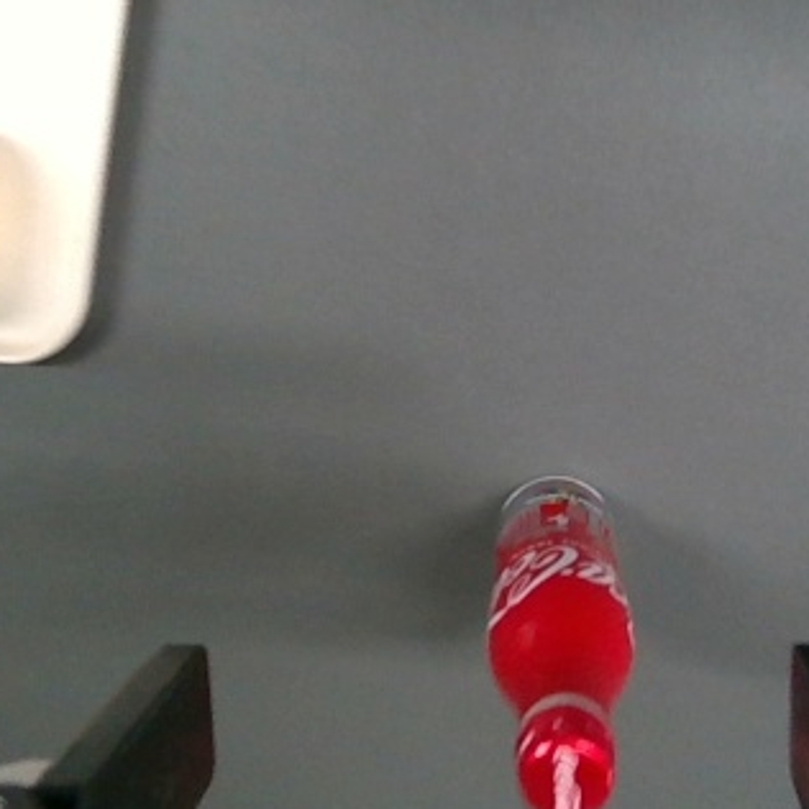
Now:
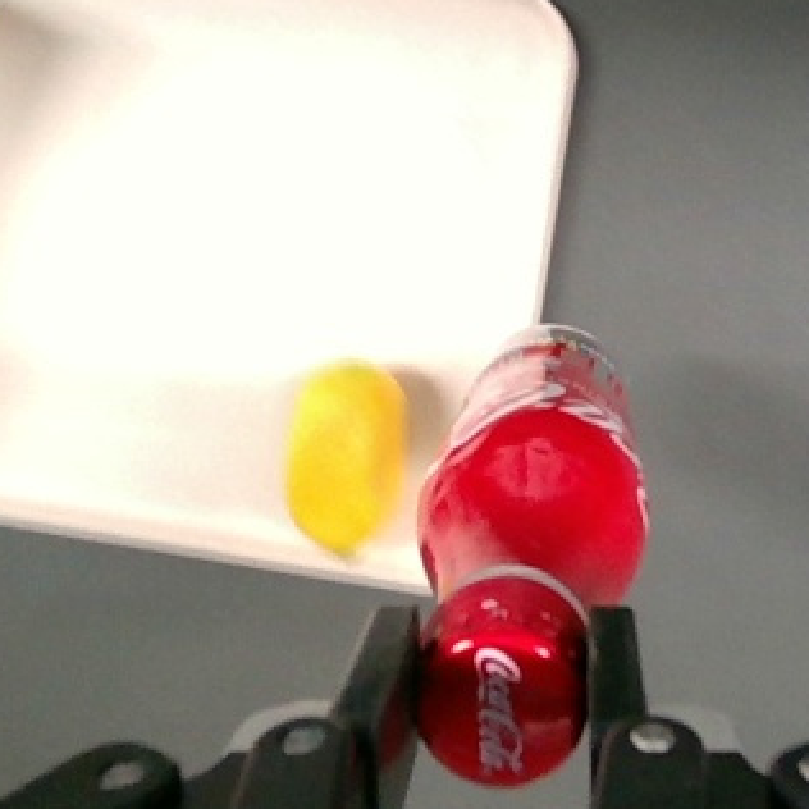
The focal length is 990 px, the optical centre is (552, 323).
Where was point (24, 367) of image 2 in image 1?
out of view
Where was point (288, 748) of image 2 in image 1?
on the gripper
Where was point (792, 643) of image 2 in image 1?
[388, 437]
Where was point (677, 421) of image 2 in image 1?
[269, 199]
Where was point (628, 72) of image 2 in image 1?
out of view
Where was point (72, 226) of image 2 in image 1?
out of view
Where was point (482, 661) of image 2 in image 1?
moved
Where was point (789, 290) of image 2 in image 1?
[385, 66]
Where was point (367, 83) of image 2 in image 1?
out of view
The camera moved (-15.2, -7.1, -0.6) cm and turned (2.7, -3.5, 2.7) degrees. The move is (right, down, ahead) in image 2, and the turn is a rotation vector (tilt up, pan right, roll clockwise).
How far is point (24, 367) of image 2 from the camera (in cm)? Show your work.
Match in image 1: out of view, so can't triangulate
Depth by eye ≈ 44.6 cm
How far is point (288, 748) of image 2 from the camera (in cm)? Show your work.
Match in image 1: it moves with the camera, so can't triangulate
Depth by eye ≈ 10.8 cm
